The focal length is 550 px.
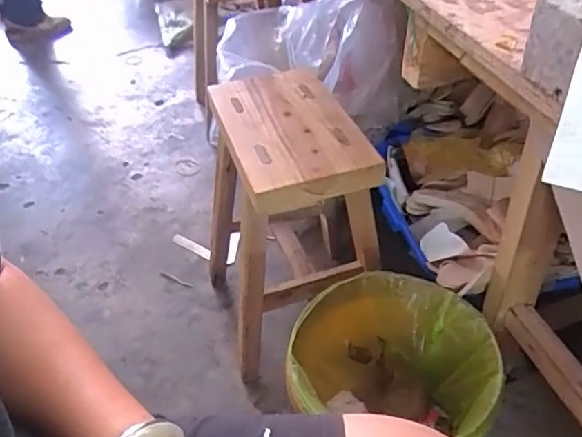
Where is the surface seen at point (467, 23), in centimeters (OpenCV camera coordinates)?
(14.6, -16.1, 45.0)

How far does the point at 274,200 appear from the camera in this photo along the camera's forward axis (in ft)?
2.40

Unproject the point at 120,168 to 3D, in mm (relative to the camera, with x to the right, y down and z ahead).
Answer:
(-493, -146, 1578)

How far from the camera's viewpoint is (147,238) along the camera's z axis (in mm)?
1340

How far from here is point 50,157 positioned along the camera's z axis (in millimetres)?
1631

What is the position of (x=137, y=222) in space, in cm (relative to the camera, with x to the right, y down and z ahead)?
(-38.4, 1.0, 136.7)

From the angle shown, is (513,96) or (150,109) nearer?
(513,96)

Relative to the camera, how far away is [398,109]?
1.26 meters

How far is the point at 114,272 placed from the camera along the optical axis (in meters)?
1.25

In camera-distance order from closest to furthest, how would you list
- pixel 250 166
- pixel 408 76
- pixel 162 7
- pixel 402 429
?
pixel 402 429 → pixel 408 76 → pixel 250 166 → pixel 162 7

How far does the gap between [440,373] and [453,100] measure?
781mm

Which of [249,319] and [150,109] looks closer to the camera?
[249,319]

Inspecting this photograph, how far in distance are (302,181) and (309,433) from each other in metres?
0.38

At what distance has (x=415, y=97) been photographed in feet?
4.71

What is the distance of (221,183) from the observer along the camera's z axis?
99.2cm

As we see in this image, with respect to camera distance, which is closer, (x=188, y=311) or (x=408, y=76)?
(x=408, y=76)

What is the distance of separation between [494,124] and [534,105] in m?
0.97

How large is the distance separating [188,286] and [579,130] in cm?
100.3

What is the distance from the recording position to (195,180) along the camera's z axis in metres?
1.50

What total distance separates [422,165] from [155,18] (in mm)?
1606

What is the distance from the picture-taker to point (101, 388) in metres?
0.38

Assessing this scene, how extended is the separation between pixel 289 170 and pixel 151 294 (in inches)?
22.89

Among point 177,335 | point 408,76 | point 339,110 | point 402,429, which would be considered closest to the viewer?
point 402,429
